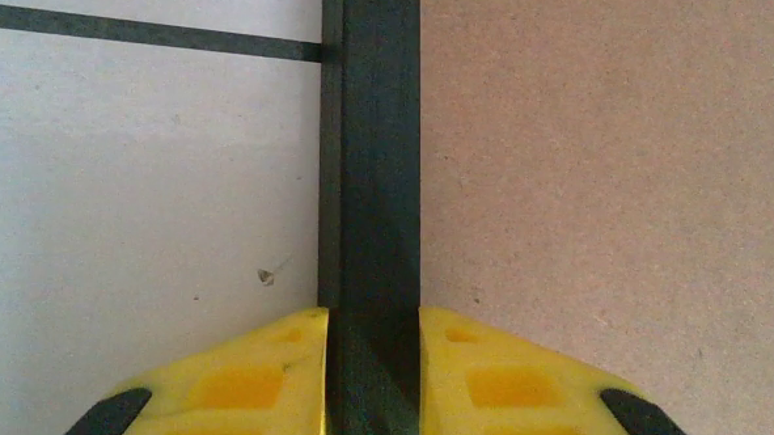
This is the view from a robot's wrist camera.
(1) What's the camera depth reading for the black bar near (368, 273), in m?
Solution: Roughly 0.087m
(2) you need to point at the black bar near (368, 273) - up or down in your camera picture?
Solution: Up
